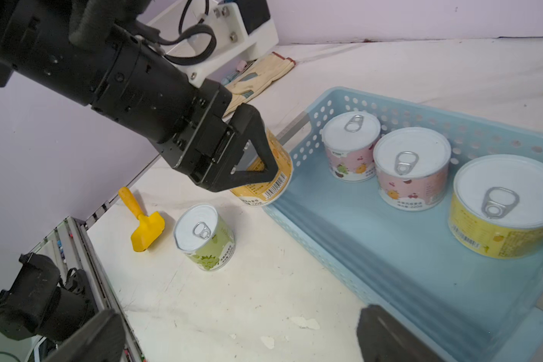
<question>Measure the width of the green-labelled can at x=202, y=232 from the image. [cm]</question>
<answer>6.6 cm</answer>
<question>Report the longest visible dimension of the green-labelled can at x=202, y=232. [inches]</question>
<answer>3.7 in</answer>
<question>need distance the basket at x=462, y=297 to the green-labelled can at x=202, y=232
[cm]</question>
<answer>29.3 cm</answer>
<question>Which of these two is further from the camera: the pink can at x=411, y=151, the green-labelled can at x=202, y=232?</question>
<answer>the green-labelled can</answer>
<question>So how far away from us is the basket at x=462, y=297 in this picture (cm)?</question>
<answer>24.9 cm</answer>
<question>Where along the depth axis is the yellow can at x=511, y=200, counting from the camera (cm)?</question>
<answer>22.8 cm</answer>
